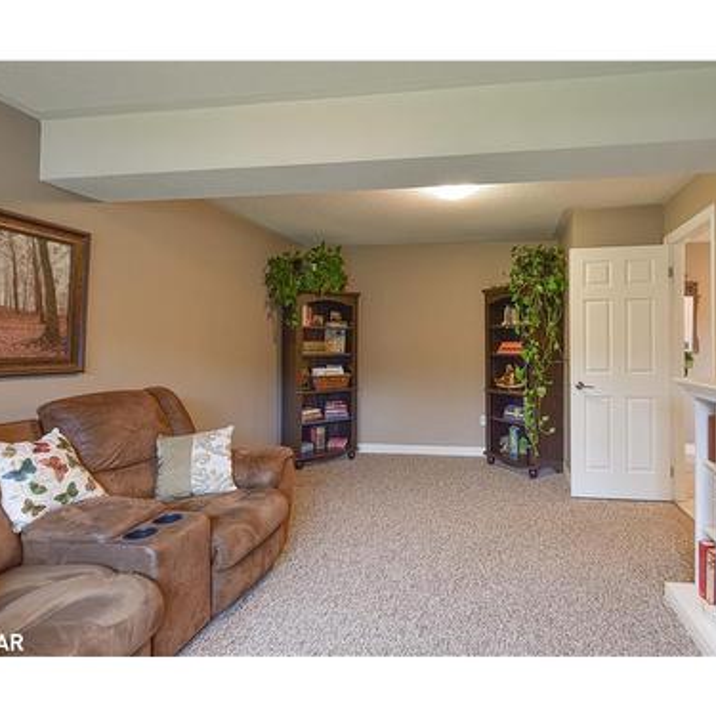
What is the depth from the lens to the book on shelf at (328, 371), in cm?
477.1
